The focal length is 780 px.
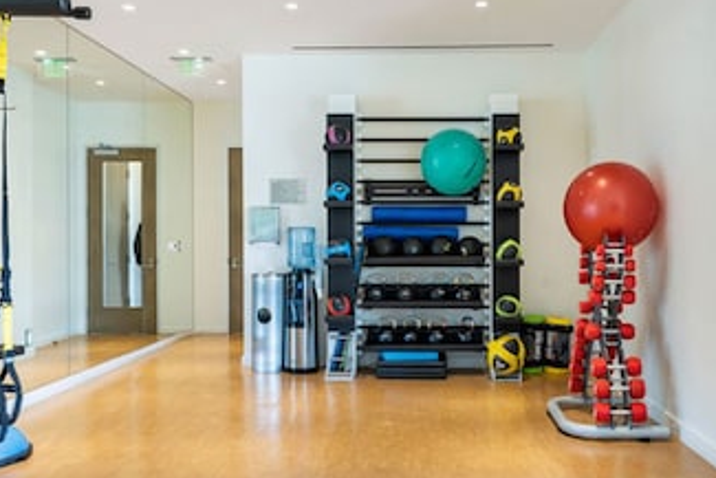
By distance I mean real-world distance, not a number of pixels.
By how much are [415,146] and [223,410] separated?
3.32 metres

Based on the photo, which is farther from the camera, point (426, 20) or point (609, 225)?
point (426, 20)

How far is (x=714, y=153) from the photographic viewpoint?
428 cm

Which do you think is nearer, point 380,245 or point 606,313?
point 606,313

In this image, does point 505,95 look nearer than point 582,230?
No

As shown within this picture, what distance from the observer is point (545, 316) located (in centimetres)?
779

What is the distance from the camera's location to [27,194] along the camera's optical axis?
6.55 m

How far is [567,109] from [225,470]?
519cm

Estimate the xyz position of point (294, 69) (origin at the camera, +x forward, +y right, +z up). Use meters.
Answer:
(8.01, -0.63, 1.72)

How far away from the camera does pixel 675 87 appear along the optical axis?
4.98 m

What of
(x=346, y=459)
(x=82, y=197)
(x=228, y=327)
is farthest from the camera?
(x=228, y=327)

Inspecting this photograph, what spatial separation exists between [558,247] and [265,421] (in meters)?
3.70

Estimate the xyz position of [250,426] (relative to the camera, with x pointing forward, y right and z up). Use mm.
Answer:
(5464, -739, -1299)

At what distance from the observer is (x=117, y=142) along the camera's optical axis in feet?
29.4

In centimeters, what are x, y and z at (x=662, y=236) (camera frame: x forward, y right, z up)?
(525, 209, 1)

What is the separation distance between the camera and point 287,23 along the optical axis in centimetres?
682

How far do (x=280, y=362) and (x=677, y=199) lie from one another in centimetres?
422

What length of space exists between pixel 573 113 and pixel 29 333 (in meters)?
5.53

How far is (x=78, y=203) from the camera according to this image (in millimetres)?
7847

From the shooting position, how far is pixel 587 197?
202 inches

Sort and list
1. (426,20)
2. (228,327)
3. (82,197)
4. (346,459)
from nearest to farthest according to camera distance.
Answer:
1. (346,459)
2. (426,20)
3. (82,197)
4. (228,327)

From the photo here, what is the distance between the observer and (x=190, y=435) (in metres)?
5.24

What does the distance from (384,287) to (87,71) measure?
355cm
